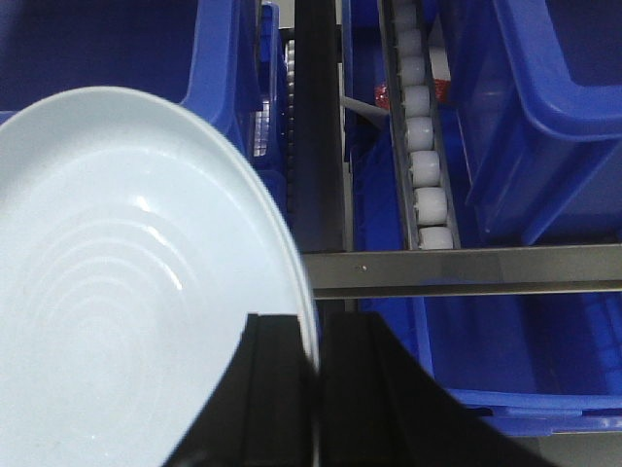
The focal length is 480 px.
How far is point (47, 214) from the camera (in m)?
0.172
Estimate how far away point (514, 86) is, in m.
0.248
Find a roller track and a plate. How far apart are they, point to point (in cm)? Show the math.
Roller track: at (423, 147), depth ~ 40.7 cm
Plate: at (118, 291), depth ~ 15.7 cm
Gap across the image ~ 17.7 cm
Depth gap = 40.7 - 15.7 = 25.0 cm
Total distance = sqrt(gap across the image**2 + depth gap**2) = sqrt(17.7**2 + 25.0**2) = 30.6 cm
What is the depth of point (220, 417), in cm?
7.9
